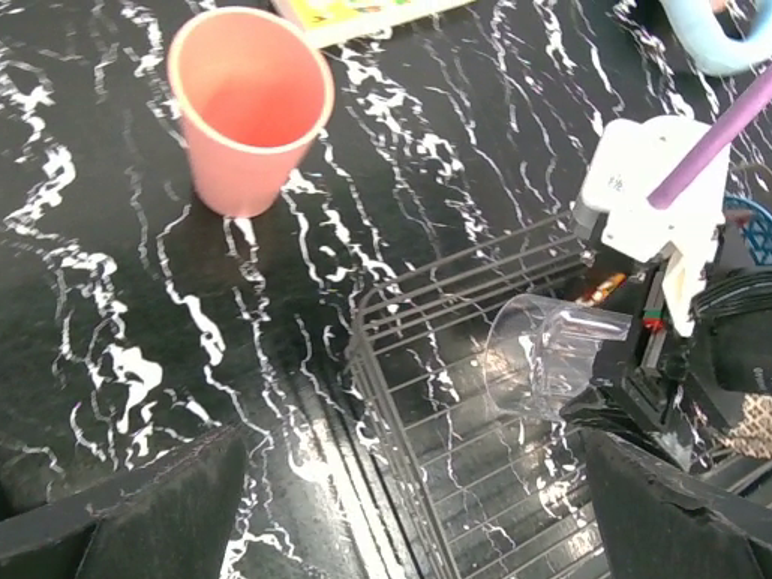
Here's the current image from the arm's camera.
finger-to-cup at column 251, row 86 gap - 32 centimetres.
